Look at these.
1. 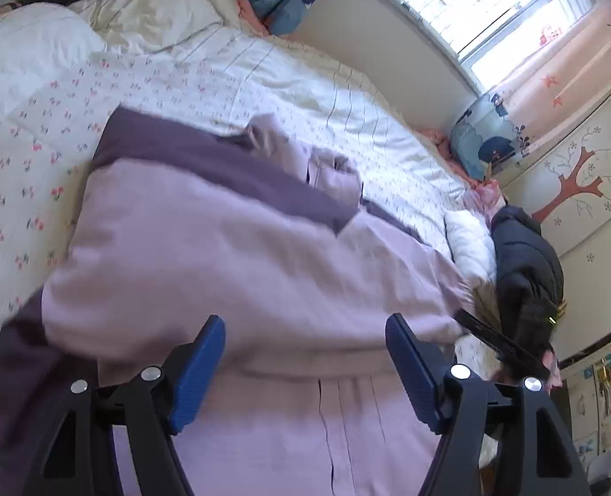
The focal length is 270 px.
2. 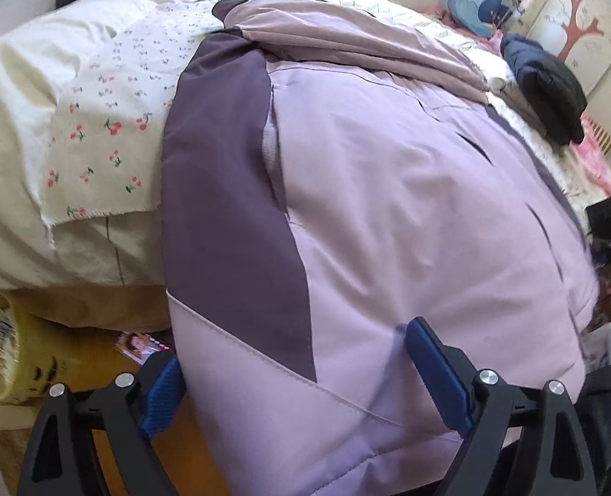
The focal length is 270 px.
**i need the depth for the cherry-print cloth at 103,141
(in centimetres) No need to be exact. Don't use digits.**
Sixteen centimetres.

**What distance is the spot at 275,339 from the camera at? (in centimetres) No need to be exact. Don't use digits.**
Ten centimetres.

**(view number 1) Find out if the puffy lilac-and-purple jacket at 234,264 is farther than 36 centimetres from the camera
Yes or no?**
No.

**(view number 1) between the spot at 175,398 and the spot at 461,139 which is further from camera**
The spot at 461,139.

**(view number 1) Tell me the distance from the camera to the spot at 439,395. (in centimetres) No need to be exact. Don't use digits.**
Seven centimetres.

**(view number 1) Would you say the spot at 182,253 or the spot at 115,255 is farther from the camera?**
The spot at 182,253.

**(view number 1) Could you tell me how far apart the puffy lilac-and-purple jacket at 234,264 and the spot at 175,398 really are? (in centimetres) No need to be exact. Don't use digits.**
Eleven centimetres.

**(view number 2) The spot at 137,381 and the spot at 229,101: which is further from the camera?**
The spot at 229,101.

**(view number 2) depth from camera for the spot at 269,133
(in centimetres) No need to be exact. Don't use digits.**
Fifteen centimetres.

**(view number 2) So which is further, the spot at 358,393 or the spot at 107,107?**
The spot at 107,107.

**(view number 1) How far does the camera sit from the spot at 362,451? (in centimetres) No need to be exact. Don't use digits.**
Nineteen centimetres.

